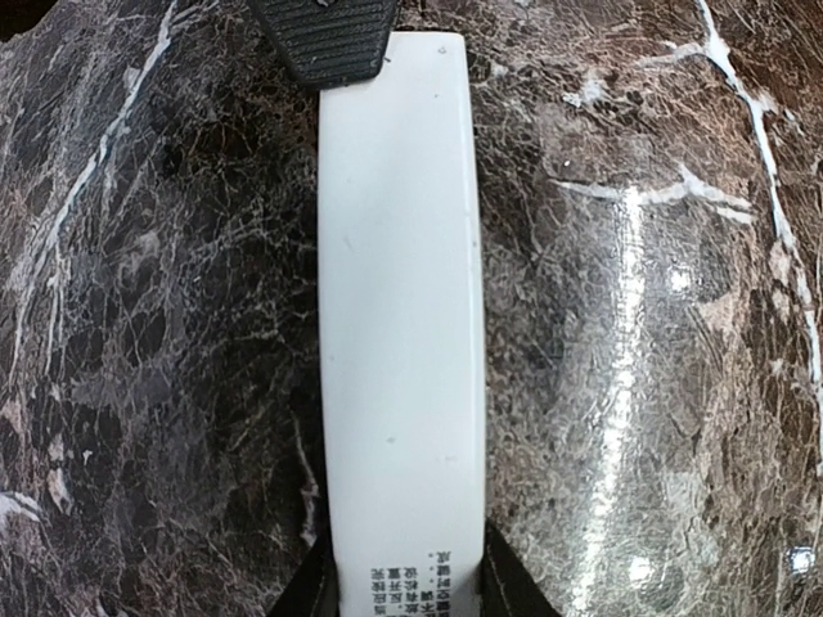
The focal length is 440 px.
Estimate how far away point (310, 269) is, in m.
0.12
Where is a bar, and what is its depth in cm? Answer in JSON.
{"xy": [401, 296], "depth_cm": 7.5}
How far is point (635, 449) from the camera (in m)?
0.10
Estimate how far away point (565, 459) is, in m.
0.11
